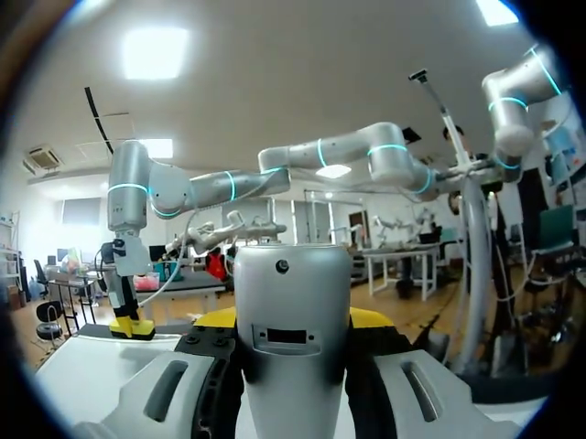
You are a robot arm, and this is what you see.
[request] How far back from the lens is the surface at (254, 318)?
[reply] 0.2ft
[request] Tell me which of the surface at (406, 137) and the surface at (308, 221) is more distant from the lens.
Options: the surface at (406, 137) | the surface at (308, 221)
[reply] the surface at (308, 221)
[request] So how far away from us is the surface at (343, 85) in this picture?
Options: 11.5ft | 5.5ft
[reply] 5.5ft
